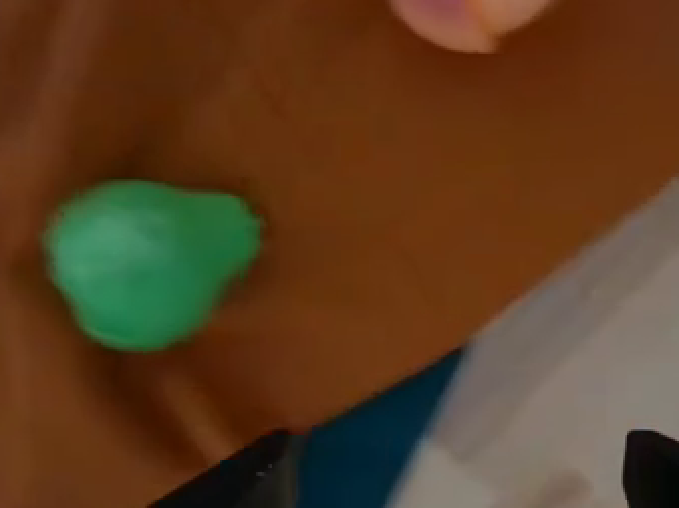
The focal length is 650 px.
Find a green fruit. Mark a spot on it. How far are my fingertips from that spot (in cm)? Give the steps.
Where the fingertips would meet: pixel (465, 467), depth ≈ 11.0 cm
Green fruit: pixel (152, 244), depth ≈ 18.4 cm
Forward = object depth - fingertip depth = 18.4 - 11.0 = 7.4 cm
Right of the fingertips ≈ -8.2 cm
Down from the fingertips ≈ -5.0 cm
Straight-line distance = sqrt(forward^2 + right^2 + down^2) = sqrt(7.4^2 + (-8.2)^2 + (-5.0)^2) = 12.1 cm
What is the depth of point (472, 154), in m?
0.21
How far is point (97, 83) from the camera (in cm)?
18.4
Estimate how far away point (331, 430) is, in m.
0.24
